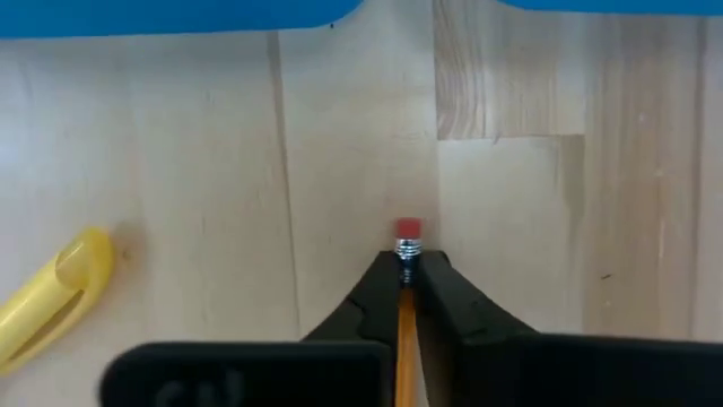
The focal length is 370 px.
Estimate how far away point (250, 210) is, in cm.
8.8
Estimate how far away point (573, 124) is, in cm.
9.2
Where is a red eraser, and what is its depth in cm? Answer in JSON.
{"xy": [408, 224], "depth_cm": 9.2}
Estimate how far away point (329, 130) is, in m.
0.087
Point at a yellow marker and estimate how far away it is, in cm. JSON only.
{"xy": [73, 277], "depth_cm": 8.6}
